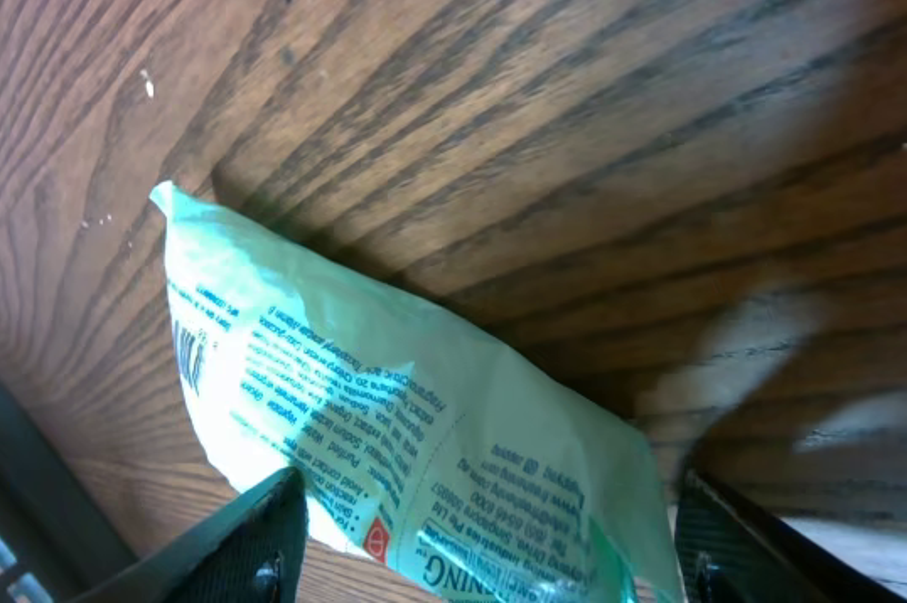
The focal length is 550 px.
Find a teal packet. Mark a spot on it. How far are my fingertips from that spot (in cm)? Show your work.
Where the fingertips would meet: at (489, 498), depth ≈ 9.5 cm
Teal packet: at (483, 484), depth ≈ 8.8 cm
Forward = object depth - fingertip depth = 8.8 - 9.5 = -0.7 cm
Right of the fingertips ≈ -0.1 cm
Down from the fingertips ≈ -0.5 cm
Distance = √(forward² + right² + down²) = √((-0.7)² + (-0.1)² + (-0.5)²) = 0.9 cm
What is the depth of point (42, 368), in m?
0.279
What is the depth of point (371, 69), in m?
0.092
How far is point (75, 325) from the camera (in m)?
0.224
